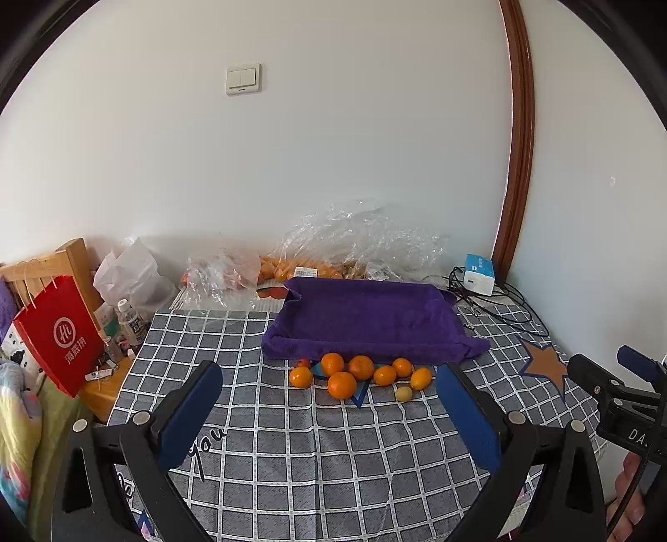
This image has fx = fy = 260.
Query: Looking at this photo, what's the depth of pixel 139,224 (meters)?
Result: It's 0.610 m away.
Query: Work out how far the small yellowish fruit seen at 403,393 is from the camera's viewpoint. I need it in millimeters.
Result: Estimated at 345 mm.
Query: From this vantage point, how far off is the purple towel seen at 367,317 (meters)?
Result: Its depth is about 0.513 m.
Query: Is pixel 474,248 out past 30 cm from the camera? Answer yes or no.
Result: yes
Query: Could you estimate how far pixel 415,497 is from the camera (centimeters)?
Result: Maybe 21.9 cm.
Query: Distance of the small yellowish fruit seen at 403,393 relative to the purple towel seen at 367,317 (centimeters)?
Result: Roughly 19.6 cm.
